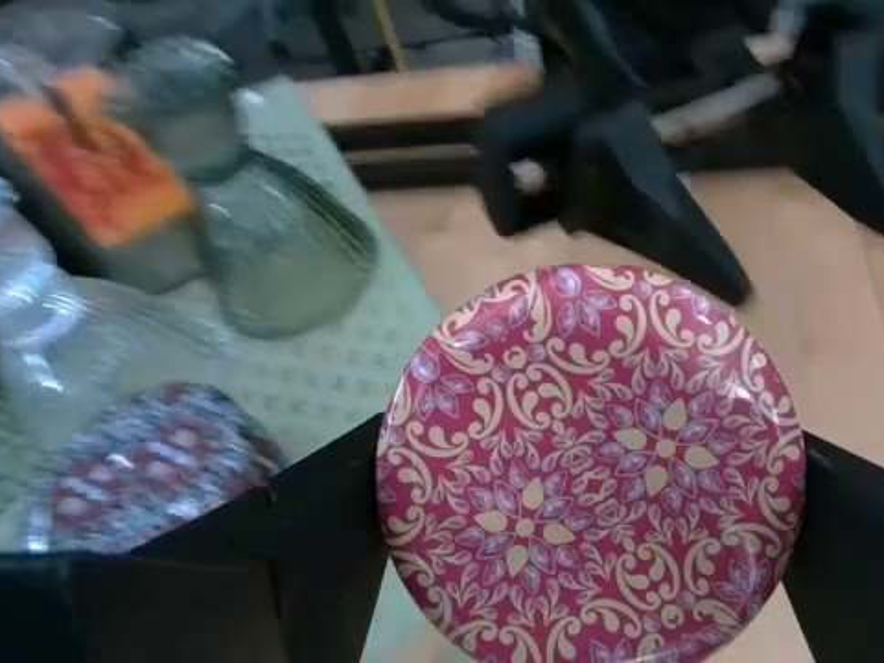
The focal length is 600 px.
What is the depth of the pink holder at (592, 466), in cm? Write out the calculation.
Physical size ≈ 6.1 cm
Edges: (378, 464), (805, 464)
Size in pixels = 805 − 378 = 427 px
Depth = focal length × physical size / size in pixels = 600 × 6.1 / 427 = 8.6 cm
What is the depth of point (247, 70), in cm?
263.9
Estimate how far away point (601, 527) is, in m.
0.084
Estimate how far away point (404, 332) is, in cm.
21.8
